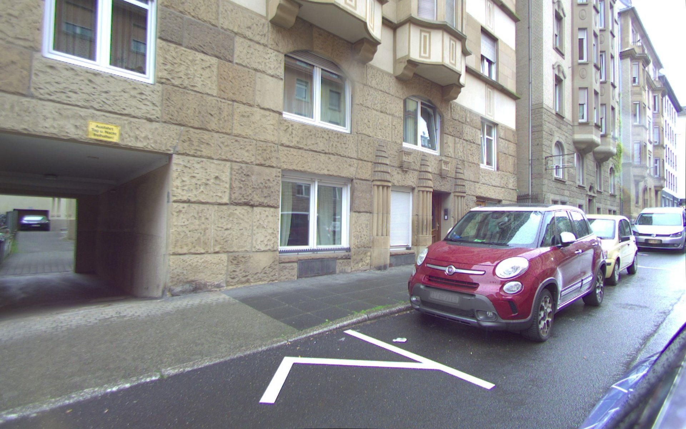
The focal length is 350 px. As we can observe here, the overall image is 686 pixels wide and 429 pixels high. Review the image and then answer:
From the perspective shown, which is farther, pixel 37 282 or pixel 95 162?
pixel 37 282

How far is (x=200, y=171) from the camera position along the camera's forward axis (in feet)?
20.2

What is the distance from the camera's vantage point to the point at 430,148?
35.7 ft

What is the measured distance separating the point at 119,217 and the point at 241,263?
4.90 m

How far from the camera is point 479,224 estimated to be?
21.1 feet

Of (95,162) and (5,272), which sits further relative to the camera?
(5,272)

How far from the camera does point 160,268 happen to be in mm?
6247

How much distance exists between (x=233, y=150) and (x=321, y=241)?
318 centimetres

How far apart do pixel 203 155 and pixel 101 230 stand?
807 cm

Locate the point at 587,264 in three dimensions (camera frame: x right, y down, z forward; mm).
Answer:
(3659, 757, 5214)

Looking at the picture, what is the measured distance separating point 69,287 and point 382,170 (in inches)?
330

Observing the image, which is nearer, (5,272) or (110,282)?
(110,282)

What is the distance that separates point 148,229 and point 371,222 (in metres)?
4.93

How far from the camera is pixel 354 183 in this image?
335 inches

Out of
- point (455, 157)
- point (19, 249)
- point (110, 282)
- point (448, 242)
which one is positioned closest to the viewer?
point (448, 242)

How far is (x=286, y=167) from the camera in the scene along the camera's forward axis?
729 centimetres

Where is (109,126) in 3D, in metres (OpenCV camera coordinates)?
(-3.39, -1.19, 5.25)

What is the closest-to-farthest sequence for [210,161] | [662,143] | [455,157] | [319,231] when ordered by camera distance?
[210,161]
[319,231]
[455,157]
[662,143]

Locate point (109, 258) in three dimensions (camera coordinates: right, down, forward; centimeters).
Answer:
(-673, 135, 1040)

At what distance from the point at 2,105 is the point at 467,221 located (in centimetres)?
672

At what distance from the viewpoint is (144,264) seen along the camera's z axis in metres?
7.11

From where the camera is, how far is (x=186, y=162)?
19.7 ft

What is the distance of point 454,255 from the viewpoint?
4.52 m
